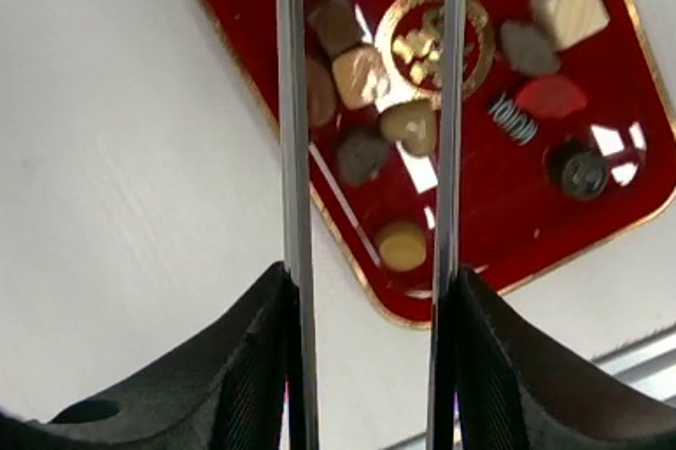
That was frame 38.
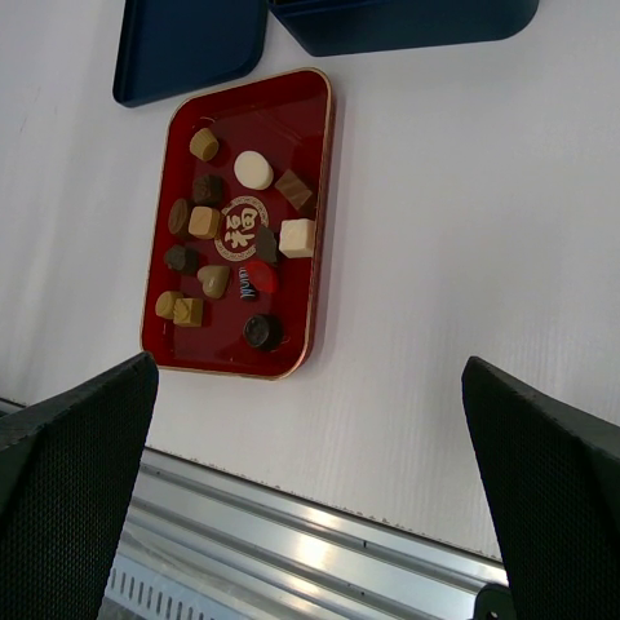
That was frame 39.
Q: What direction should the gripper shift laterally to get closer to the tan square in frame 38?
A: Right
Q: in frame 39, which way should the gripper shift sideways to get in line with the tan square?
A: Left
